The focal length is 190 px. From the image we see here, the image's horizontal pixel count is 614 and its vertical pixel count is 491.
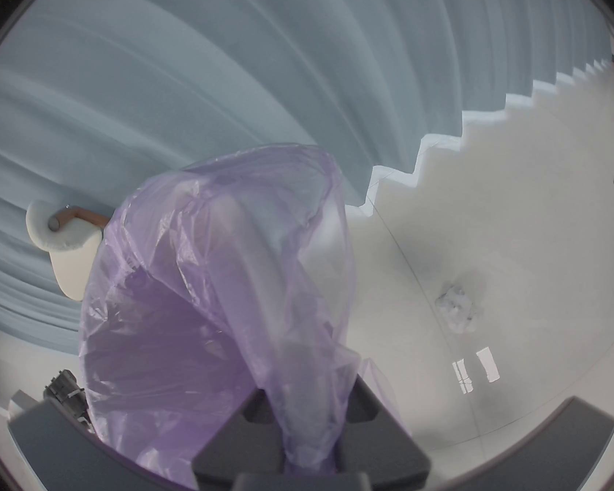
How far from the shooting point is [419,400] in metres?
0.337

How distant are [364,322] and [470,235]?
37.4cm

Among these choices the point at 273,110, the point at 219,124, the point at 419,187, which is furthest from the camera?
the point at 419,187

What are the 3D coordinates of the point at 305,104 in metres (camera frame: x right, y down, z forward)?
(-0.004, -0.287, 0.335)

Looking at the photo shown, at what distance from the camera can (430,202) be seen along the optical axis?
0.481 metres

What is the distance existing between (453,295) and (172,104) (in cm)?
69.1

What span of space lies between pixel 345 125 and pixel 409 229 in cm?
33.7

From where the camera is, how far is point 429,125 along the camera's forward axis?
1.537 feet

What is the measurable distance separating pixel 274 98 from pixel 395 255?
18.78 inches

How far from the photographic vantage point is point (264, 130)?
14.46 inches

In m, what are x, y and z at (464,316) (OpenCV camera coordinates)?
(0.328, 0.146, 0.302)

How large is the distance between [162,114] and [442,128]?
0.721m

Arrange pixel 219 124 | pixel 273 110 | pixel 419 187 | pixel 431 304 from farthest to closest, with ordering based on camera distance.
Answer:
pixel 419 187 > pixel 431 304 > pixel 219 124 > pixel 273 110

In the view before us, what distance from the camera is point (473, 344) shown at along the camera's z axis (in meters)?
0.313

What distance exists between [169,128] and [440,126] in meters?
0.702

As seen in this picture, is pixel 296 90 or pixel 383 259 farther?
pixel 383 259

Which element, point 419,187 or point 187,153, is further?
point 419,187

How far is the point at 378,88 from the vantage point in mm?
295

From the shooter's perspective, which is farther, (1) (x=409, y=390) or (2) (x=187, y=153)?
(1) (x=409, y=390)

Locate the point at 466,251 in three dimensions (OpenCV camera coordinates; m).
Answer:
(0.406, 0.013, 0.387)

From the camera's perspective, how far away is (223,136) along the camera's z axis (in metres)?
0.357

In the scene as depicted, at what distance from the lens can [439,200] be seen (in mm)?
466

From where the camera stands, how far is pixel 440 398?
12.24 inches
